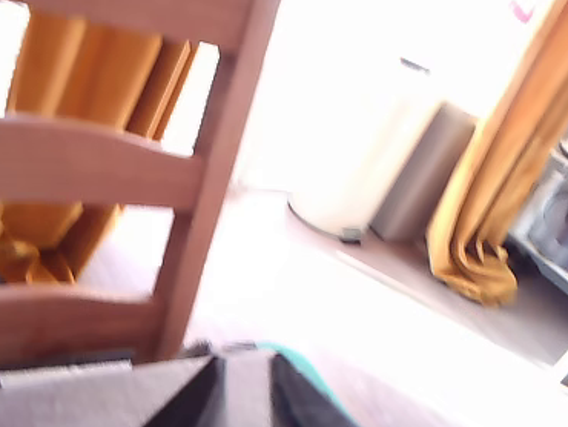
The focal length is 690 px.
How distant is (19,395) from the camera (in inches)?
15.93

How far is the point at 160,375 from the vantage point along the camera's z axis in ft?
1.55

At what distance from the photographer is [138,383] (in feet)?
1.50

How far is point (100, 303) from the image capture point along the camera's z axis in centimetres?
56.7

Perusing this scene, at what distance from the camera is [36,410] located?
0.40 m

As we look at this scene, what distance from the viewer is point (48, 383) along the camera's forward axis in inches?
16.65

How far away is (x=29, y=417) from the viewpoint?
39.4cm
